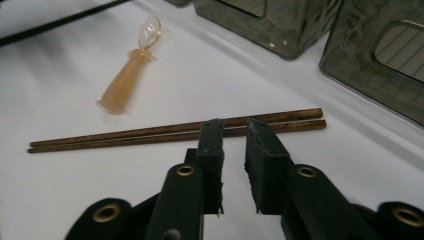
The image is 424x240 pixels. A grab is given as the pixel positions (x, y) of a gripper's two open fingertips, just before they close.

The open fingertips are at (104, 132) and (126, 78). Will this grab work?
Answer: No

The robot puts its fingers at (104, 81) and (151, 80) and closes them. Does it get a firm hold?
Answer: Yes

